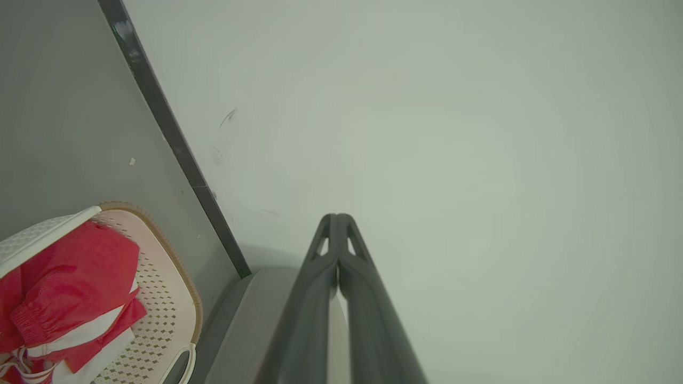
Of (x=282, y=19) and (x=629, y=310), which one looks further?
(x=629, y=310)

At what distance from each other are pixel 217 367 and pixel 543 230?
2.520 feet

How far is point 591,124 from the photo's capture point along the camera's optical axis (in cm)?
46.1

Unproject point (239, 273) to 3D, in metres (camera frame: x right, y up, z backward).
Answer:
(-0.314, -0.273, -0.815)

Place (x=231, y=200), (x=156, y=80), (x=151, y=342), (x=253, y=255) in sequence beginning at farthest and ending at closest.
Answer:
1. (x=253, y=255)
2. (x=231, y=200)
3. (x=156, y=80)
4. (x=151, y=342)

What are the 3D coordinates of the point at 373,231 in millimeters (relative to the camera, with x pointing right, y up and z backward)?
(85, -117, -675)

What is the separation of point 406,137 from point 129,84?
0.557m

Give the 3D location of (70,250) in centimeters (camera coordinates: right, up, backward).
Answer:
(-31.7, -7.6, -29.4)

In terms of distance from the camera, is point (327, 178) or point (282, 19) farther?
point (327, 178)

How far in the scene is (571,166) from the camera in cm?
50.8

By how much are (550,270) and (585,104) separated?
434mm

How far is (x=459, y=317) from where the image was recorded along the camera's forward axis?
81.6cm

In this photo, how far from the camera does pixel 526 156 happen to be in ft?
1.685

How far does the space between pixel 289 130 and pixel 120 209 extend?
31.9cm

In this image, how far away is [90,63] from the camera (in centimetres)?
42.3

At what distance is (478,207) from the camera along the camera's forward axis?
0.593 m

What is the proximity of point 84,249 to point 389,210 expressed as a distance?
0.541 m

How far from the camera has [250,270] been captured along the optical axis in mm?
822

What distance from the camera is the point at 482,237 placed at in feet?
2.093

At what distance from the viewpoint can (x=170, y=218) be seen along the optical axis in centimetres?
58.1

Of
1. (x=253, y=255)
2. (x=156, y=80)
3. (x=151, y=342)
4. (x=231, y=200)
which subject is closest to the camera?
(x=151, y=342)

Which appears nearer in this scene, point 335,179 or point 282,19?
point 282,19

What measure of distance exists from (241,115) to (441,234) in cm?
54.0
